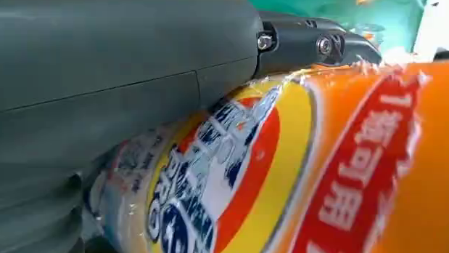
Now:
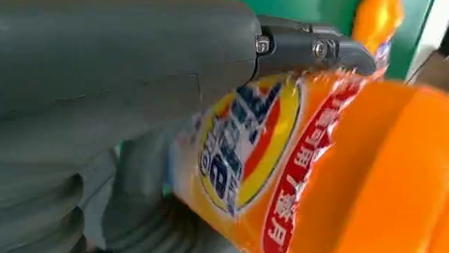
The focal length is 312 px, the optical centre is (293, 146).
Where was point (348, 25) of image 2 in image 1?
hidden
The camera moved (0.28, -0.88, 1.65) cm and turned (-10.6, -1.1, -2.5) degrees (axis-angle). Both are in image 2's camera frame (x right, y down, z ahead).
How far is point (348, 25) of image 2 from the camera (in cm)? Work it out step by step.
Same point in image 1: hidden, so can't triangulate
Depth ~ 47.2 cm
